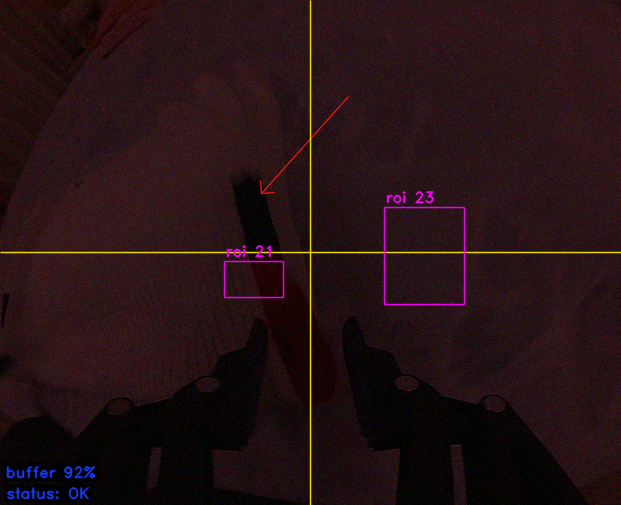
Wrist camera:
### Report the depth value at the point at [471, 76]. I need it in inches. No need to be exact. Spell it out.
eight inches

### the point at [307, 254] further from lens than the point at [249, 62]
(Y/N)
N

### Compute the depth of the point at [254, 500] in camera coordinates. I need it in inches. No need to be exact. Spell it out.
five inches

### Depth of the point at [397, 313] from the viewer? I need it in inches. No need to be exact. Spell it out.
six inches

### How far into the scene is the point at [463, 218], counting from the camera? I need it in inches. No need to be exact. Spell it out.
six inches

